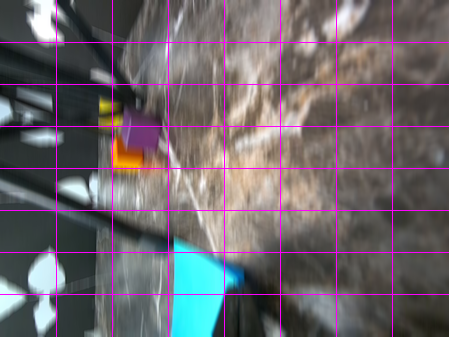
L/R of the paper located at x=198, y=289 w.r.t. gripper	left
